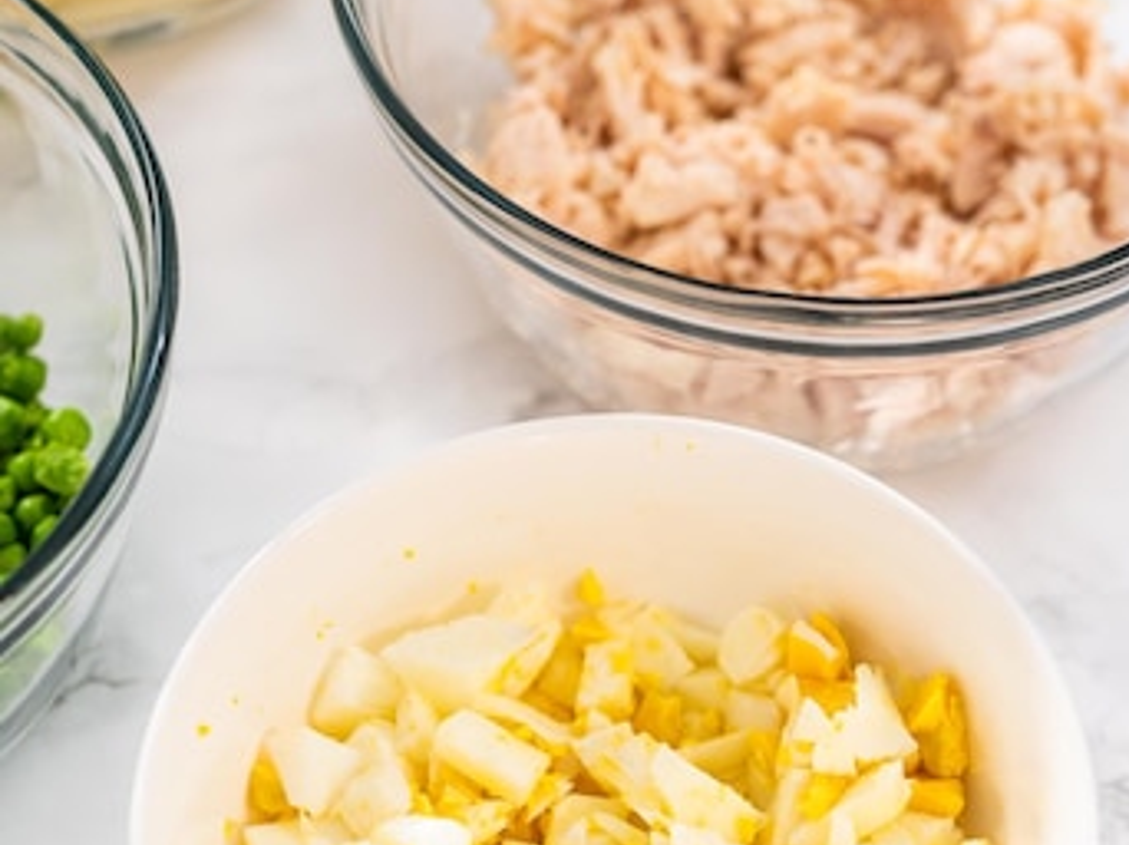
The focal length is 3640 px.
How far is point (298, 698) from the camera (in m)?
0.598
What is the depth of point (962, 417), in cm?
64.7
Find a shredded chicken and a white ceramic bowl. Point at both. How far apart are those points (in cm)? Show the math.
Shredded chicken: pixel (807, 90), depth ≈ 67.5 cm
White ceramic bowl: pixel (701, 569), depth ≈ 61.7 cm
Gap in the image plane ≈ 9.2 cm
Depth gap = 67.5 - 61.7 = 5.8 cm
Total distance = √(gap in the image plane² + depth gap²) = √(9.2² + 5.8²) = 10.9 cm
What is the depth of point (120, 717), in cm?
63.5
